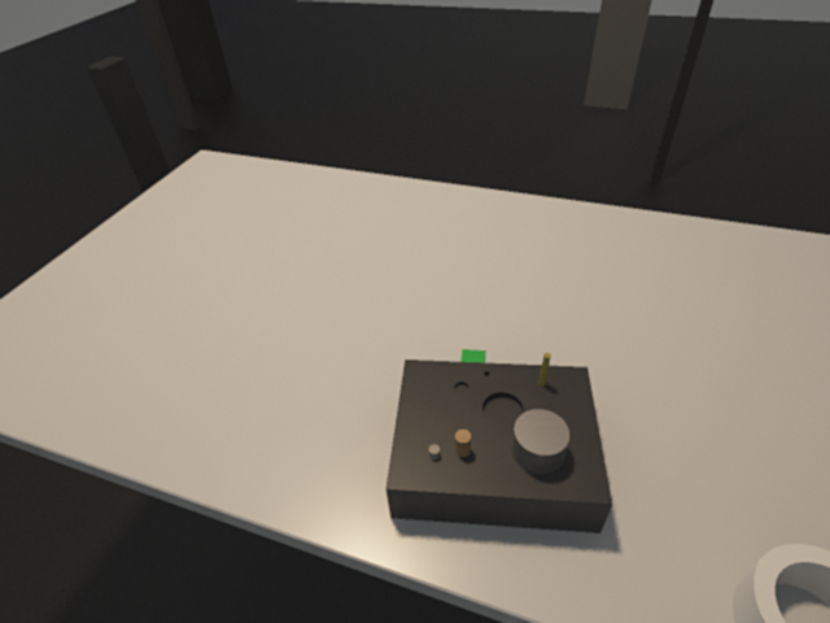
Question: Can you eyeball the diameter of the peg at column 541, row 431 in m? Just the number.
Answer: 0.051

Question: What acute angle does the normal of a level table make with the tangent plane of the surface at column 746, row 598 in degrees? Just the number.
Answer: 0

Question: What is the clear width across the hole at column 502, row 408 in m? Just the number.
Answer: 0.043

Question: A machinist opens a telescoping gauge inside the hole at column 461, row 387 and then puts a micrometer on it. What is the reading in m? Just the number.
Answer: 0.016

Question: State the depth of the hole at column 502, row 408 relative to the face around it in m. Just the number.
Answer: 0.008

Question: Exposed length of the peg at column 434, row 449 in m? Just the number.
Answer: 0.010

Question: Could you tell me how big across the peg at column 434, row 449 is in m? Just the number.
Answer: 0.010

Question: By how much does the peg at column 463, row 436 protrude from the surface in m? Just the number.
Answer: 0.025

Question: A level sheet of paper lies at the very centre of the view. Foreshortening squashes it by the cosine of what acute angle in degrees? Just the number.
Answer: 47

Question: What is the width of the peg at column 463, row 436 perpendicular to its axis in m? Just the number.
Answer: 0.015

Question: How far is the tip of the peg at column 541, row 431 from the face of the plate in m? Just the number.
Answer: 0.033

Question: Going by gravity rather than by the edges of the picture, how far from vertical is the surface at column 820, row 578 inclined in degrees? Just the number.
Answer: 0

